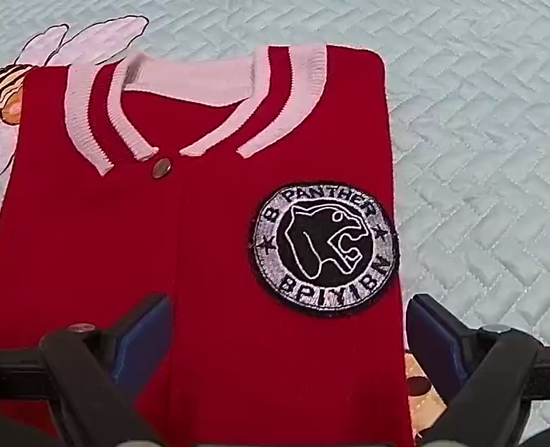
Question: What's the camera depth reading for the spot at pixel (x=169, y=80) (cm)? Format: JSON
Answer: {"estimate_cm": 32.3}

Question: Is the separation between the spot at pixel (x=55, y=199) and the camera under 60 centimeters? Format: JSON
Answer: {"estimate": true}

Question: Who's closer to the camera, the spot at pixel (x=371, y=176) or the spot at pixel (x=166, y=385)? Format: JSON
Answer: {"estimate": "spot at pixel (x=166, y=385)"}

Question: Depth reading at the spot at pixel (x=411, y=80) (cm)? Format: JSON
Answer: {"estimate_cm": 32.8}

